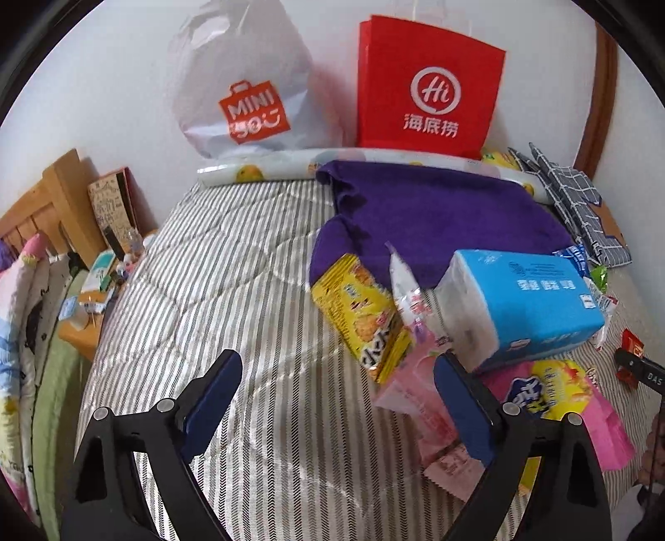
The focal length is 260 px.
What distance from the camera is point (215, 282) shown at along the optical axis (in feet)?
0.739

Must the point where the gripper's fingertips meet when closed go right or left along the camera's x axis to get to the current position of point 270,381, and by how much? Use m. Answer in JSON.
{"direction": "left", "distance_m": 0.047}

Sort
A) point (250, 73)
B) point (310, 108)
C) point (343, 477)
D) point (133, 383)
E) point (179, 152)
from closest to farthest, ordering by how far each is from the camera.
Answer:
point (343, 477) → point (133, 383) → point (250, 73) → point (310, 108) → point (179, 152)

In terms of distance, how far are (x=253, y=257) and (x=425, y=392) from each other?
0.201 meters

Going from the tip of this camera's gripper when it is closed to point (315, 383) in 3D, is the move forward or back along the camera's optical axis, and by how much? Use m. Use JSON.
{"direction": "forward", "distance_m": 0.037}

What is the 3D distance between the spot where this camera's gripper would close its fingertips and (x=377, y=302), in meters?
0.044

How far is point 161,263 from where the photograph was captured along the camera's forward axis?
241mm

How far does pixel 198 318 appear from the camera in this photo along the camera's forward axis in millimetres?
198

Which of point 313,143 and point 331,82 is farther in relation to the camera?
point 331,82

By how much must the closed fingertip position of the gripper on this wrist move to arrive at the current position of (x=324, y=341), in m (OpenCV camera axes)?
(-0.010, 0.009, 0.059)

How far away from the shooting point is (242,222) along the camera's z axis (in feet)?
0.952

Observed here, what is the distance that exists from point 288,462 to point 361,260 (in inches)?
6.04

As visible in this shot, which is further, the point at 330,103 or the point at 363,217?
the point at 330,103

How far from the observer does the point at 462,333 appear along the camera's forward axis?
170 mm

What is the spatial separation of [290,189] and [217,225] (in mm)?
118

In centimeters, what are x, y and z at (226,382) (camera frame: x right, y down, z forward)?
(-4.4, 3.9, 8.9)

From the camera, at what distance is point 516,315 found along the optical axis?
0.448 ft

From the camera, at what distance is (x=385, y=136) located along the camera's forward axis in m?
0.367

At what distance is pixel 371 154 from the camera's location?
1.097 ft

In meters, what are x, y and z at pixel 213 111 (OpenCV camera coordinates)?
(-0.183, -0.253, 0.280)

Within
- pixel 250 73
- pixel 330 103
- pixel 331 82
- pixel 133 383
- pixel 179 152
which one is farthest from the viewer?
pixel 179 152

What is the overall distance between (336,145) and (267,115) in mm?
126

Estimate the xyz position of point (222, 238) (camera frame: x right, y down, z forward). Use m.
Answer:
(-0.133, -0.052, 0.270)

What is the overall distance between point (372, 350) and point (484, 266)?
0.102 metres

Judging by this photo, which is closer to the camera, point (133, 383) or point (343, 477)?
point (343, 477)

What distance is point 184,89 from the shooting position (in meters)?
0.238

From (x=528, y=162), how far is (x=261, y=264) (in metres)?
0.577
